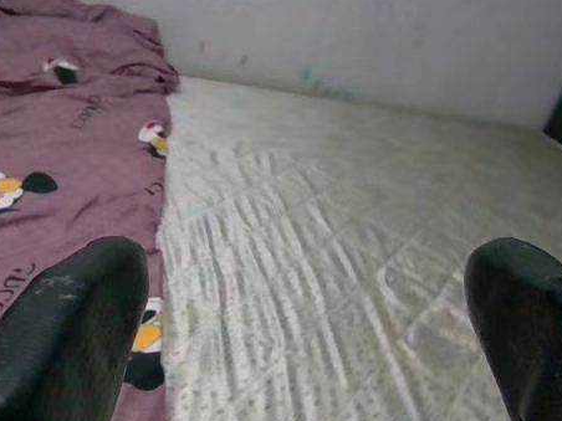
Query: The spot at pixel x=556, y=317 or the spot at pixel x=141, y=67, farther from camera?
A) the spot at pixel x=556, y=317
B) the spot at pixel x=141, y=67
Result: B) the spot at pixel x=141, y=67
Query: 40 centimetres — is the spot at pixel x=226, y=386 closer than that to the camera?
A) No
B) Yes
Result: A) No
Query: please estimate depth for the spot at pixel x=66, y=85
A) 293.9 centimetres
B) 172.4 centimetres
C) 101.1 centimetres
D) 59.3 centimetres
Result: C) 101.1 centimetres
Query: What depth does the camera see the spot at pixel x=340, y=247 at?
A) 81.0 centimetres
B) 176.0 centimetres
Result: A) 81.0 centimetres
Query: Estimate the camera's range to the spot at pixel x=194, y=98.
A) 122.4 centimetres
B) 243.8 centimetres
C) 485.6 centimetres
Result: A) 122.4 centimetres
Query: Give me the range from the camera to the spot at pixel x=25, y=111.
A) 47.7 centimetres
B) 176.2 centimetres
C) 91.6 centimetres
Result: C) 91.6 centimetres
